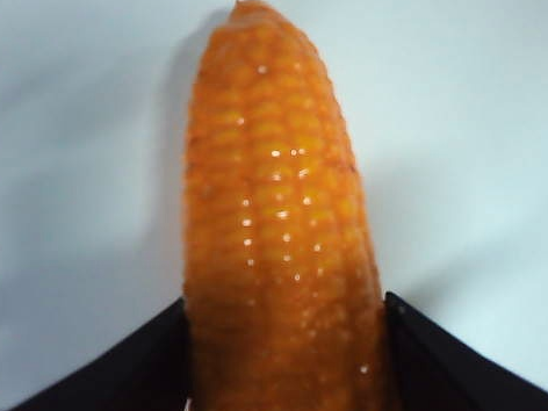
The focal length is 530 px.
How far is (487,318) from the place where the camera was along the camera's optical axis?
168mm

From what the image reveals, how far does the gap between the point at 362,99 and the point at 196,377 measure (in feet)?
0.32

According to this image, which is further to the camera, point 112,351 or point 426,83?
point 426,83

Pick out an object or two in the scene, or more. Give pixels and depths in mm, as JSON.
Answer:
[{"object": "orange-yellow corn", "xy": [276, 228], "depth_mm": 107}]

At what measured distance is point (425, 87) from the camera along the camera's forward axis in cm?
16.9

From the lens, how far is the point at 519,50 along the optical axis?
0.559ft

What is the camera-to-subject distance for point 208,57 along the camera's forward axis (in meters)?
0.12

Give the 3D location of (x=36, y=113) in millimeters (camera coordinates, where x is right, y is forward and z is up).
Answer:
(-70, 158, 27)

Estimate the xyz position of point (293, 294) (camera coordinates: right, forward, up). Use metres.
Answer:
(0.004, 0.104, -0.018)

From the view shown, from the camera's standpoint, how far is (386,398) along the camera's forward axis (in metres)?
0.11

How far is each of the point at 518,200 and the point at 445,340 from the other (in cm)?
8.7

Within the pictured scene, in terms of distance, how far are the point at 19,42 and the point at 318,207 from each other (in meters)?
0.11

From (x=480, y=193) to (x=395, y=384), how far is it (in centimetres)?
8.2

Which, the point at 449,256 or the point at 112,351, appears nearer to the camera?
the point at 112,351

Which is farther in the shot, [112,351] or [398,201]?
[398,201]

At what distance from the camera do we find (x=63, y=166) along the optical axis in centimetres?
15.9

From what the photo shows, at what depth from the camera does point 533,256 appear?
0.560 feet

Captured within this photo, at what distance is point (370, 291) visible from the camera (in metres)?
0.11
